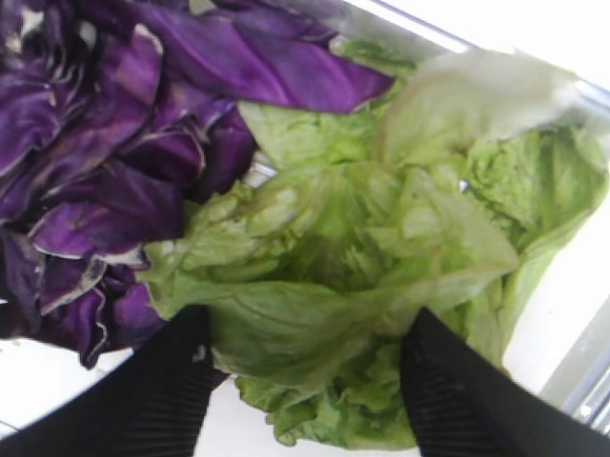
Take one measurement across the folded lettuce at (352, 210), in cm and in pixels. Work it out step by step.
True size ~ 8.5 cm
Edges: (263, 152), (518, 317)
Size in the image = sqrt((518 - 263)**2 + (317 - 152)**2) = 304 px
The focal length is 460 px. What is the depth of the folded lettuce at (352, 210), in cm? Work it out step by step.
Depth = focal length * true size / size in the image = 460 * 8.5 / 304 = 12.9 cm
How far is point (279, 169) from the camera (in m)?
0.129
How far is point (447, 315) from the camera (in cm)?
12.1
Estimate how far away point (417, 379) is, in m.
0.084
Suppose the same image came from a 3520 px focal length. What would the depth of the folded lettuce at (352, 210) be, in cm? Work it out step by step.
Depth = focal length * true size / size in the image = 3520 * 8.5 / 304 = 98.4 cm
